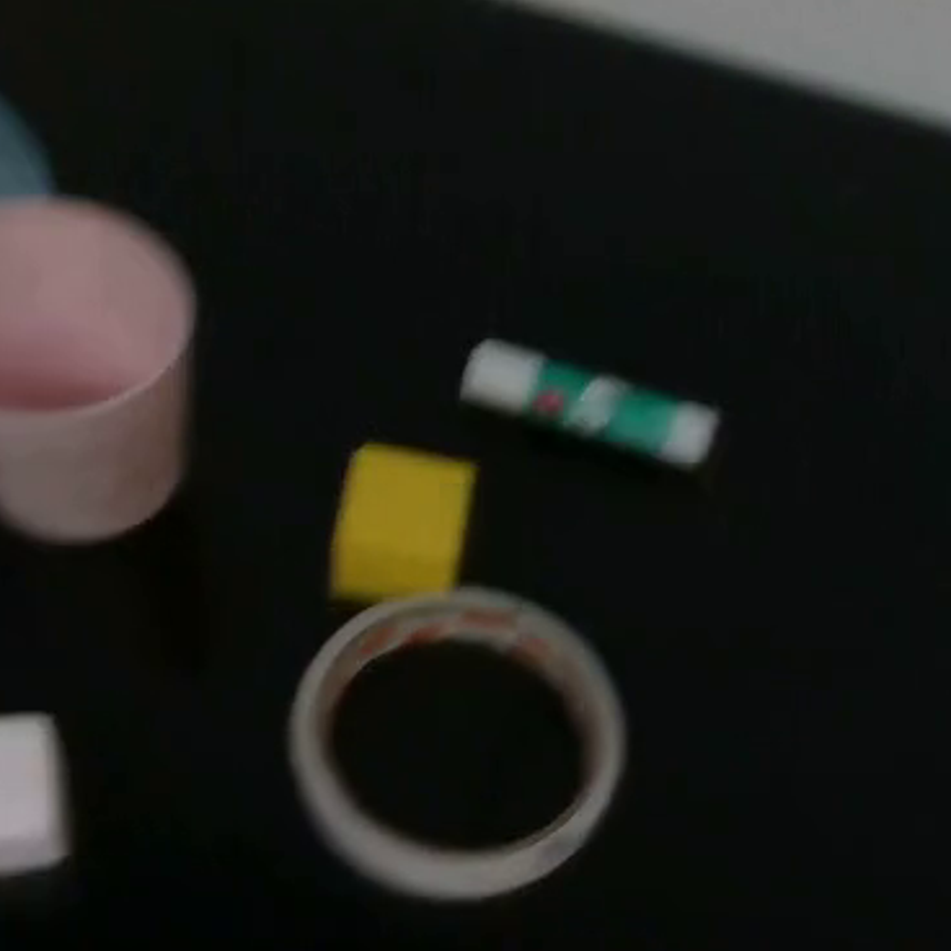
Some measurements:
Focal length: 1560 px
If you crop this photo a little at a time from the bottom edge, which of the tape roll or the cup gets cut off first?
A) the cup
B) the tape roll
B
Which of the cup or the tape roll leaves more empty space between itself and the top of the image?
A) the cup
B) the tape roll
B
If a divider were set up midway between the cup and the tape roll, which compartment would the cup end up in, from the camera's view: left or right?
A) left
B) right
A
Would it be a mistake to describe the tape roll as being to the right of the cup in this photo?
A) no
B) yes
A
